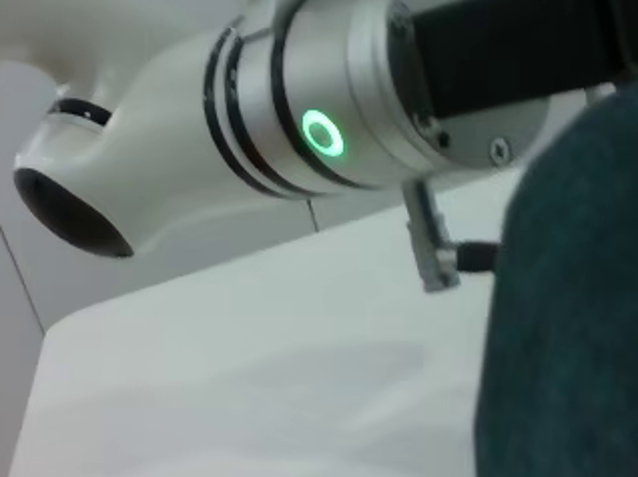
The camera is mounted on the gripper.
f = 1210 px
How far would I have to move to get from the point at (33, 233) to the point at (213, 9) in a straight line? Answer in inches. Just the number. 13.5
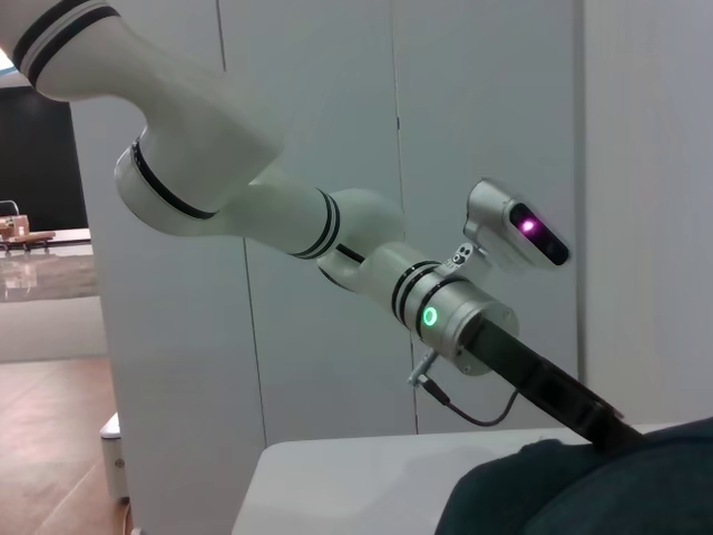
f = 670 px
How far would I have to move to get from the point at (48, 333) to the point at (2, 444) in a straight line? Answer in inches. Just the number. 53.6
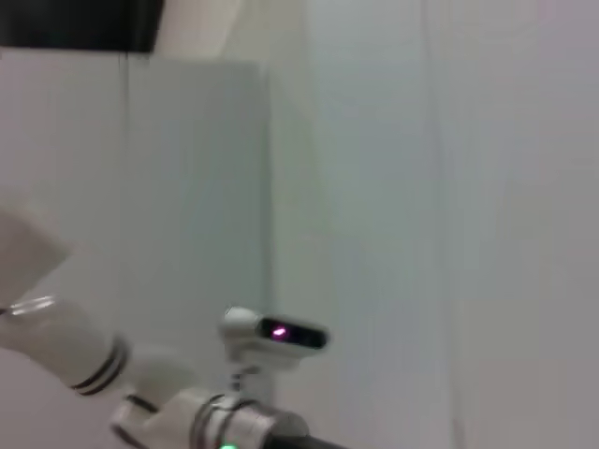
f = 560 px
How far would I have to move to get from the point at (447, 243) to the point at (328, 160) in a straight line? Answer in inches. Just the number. 15.4
